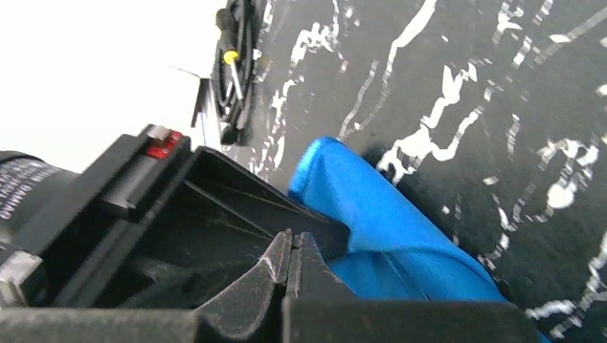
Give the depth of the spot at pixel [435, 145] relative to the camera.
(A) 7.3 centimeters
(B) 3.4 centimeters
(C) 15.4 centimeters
C
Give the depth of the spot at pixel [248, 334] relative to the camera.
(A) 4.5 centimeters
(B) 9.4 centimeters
A
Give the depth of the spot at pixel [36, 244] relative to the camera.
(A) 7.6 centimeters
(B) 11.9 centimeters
B
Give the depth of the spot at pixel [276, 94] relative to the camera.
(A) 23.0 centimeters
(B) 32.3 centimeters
B
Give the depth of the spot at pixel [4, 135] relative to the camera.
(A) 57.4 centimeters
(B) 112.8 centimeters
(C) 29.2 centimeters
A
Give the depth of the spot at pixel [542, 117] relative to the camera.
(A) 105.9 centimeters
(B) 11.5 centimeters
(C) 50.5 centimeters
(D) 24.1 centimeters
B
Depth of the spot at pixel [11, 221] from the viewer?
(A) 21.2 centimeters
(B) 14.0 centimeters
B
